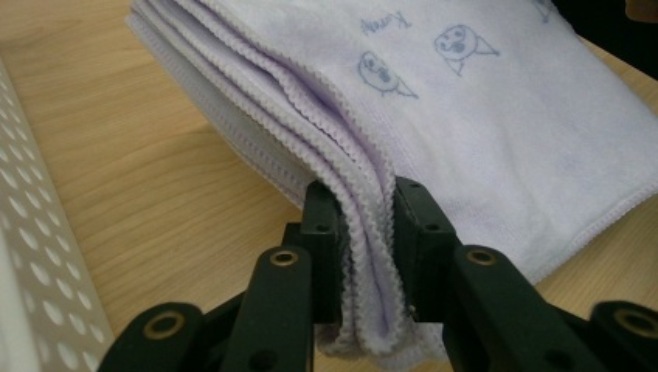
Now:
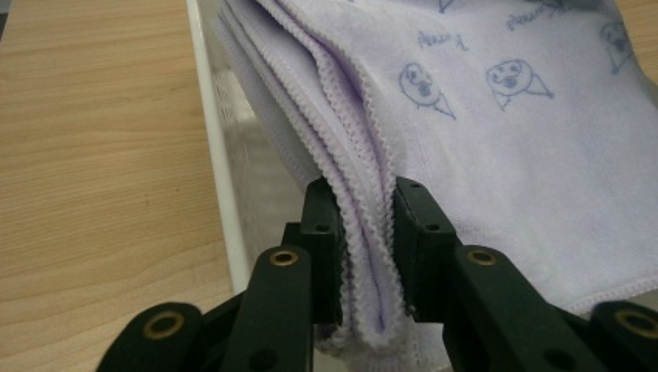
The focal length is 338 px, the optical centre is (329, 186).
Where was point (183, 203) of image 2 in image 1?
out of view
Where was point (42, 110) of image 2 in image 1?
out of view
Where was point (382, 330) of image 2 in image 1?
moved
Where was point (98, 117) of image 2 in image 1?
out of view
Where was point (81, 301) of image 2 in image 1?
out of view
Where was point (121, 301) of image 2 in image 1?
out of view
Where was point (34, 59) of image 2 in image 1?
out of view
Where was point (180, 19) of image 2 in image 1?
out of view
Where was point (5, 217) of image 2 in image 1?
out of view
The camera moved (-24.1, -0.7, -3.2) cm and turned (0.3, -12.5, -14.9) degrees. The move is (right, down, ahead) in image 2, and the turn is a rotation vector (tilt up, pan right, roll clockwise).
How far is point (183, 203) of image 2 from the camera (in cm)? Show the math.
Same point in image 1: out of view, so can't triangulate
Depth: about 20.8 cm
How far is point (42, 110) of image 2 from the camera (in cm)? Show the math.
Same point in image 1: out of view, so can't triangulate
Depth: about 24.0 cm
